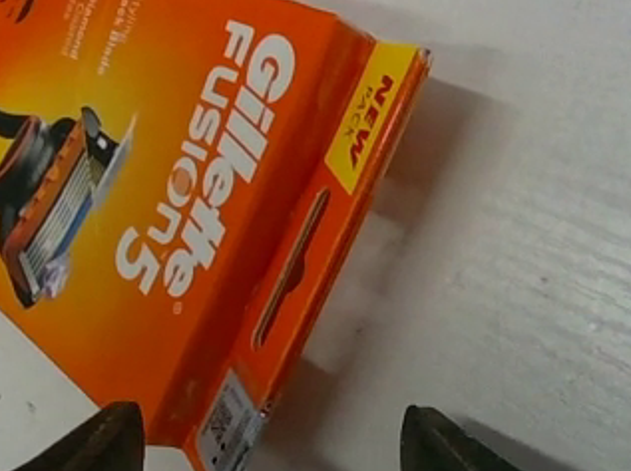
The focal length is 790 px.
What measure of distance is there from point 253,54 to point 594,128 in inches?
2.74

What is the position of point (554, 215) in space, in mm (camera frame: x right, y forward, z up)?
(45, 150, 4)

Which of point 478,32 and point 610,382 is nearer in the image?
point 610,382

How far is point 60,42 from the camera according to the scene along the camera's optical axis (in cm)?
21.4

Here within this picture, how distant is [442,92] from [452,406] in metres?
0.065

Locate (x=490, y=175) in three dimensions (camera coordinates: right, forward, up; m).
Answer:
(0.035, 0.159, 0.012)

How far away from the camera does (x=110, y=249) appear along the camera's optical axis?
0.612ft

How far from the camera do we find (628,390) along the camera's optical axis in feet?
0.444

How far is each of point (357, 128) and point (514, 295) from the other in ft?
0.144

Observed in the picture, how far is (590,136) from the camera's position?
0.489ft

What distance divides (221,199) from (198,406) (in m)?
0.045

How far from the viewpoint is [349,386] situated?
0.168 meters

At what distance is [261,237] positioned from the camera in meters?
0.164

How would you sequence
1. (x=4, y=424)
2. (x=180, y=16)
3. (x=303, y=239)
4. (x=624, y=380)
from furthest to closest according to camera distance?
(x=4, y=424)
(x=180, y=16)
(x=303, y=239)
(x=624, y=380)

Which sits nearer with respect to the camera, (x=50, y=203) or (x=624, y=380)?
(x=624, y=380)

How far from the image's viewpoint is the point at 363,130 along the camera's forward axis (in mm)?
152

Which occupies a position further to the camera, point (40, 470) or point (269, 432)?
point (269, 432)

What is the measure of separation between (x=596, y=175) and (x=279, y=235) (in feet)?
0.204

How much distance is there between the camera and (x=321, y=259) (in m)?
0.150

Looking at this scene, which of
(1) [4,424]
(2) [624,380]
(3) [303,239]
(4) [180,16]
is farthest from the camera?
(1) [4,424]

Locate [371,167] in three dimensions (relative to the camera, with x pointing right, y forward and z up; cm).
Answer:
(1.0, 14.6, 1.2)

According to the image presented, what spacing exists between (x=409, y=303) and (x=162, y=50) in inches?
3.27

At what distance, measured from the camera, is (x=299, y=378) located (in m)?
0.176
